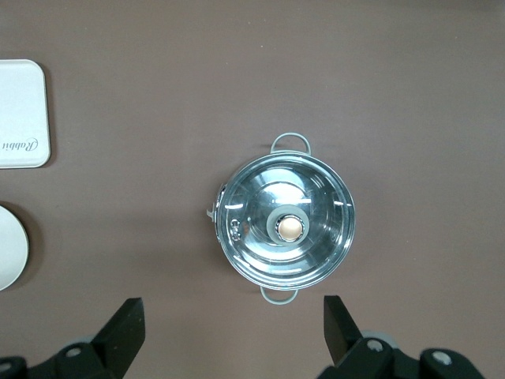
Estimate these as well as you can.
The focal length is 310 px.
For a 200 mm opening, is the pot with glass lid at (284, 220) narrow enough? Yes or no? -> No
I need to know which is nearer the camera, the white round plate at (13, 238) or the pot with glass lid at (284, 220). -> The pot with glass lid
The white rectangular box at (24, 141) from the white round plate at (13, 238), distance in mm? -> 210 mm
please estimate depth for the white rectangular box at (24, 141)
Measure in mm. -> 635 mm
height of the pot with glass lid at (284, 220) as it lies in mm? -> 180 mm
